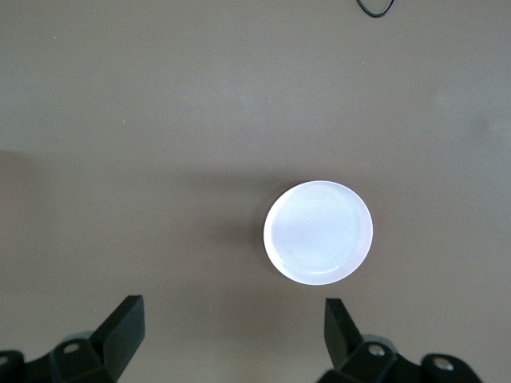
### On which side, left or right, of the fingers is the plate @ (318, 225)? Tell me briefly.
Going by the photo, right.

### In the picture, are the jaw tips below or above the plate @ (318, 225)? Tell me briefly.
The jaw tips appear below the plate @ (318, 225) in the picture.

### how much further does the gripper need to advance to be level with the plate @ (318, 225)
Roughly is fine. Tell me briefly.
The plate @ (318, 225) is 14 inches ahead.

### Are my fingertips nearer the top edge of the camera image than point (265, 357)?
Yes.

